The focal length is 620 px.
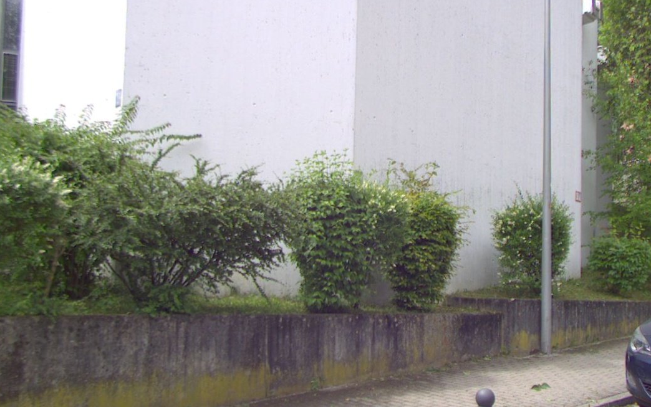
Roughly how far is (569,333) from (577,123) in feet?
17.7

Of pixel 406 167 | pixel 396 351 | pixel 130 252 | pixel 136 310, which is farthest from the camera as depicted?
pixel 406 167

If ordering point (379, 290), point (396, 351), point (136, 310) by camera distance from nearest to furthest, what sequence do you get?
point (136, 310)
point (396, 351)
point (379, 290)

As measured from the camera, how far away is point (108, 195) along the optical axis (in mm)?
5382

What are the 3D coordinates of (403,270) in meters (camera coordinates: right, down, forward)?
(1.00, 0.82, 7.84)

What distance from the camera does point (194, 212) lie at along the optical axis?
5532 millimetres

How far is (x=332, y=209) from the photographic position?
21.5 ft

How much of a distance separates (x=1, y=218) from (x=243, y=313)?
2245 mm

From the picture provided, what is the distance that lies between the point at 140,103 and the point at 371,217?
338 centimetres

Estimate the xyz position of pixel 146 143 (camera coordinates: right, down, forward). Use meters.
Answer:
(-2.16, -0.69, 7.67)

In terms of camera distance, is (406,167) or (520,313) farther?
(406,167)

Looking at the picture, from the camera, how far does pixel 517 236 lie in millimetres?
9303

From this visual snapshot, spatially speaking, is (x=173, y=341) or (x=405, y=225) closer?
(x=173, y=341)

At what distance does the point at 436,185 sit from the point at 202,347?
5.21 meters

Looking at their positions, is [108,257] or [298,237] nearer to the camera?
[108,257]

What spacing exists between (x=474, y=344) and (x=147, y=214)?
4896 mm

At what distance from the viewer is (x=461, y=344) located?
26.5ft

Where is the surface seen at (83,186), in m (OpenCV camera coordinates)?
(-2.09, -0.13, 5.45)

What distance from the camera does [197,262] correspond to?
18.7 feet

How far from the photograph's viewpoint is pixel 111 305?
6.19m

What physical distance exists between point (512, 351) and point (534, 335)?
1.36 ft

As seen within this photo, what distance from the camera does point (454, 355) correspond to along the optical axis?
7.95 m

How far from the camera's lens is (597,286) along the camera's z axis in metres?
12.1
